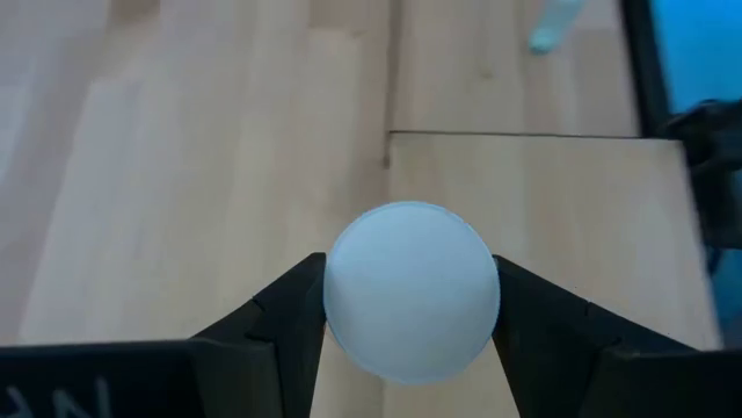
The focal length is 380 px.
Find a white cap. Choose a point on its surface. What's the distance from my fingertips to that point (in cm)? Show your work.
Where the fingertips would meet: pixel (409, 278), depth ≈ 11.0 cm
White cap: pixel (410, 271), depth ≈ 9.4 cm
Forward = object depth - fingertip depth = 9.4 - 11.0 = -1.6 cm
Right of the fingertips ≈ -0.1 cm
Down from the fingertips ≈ -0.4 cm
Straight-line distance = sqrt(forward^2 + right^2 + down^2) = sqrt((-1.6)^2 + (-0.1)^2 + (-0.4)^2) = 1.7 cm
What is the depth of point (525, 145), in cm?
25.5
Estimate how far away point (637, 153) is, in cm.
25.3
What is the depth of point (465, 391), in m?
0.215
